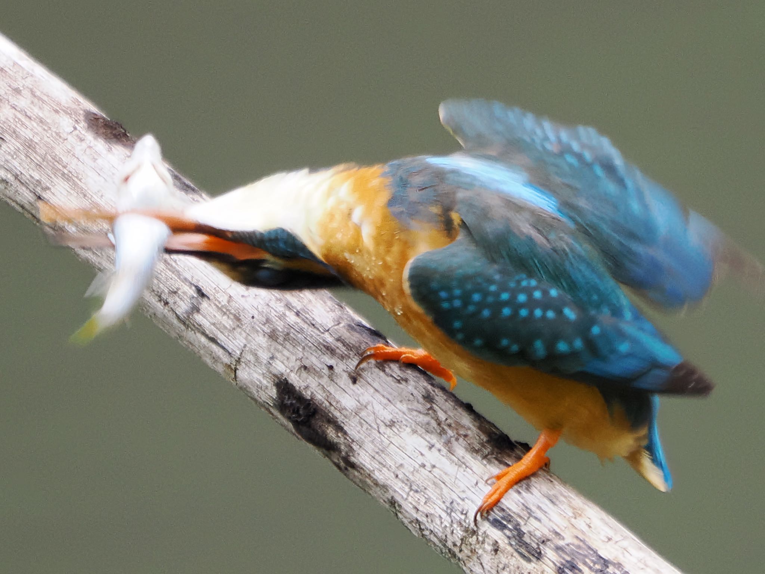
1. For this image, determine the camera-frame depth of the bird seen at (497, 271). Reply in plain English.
The z-distance from the camera to the bird seen at (497, 271) is 275 mm.
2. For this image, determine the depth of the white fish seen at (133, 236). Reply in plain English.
The z-distance from the camera to the white fish seen at (133, 236) is 263 mm.
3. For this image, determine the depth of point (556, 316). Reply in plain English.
The z-distance from the camera to point (556, 316) is 276 mm.
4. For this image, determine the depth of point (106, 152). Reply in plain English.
The z-distance from the camera to point (106, 152) is 329 mm.
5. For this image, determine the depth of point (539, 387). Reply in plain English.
The z-distance from the camera to point (539, 387) is 289 mm.
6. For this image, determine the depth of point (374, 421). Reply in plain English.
The z-distance from the camera to point (374, 421) is 297 mm.
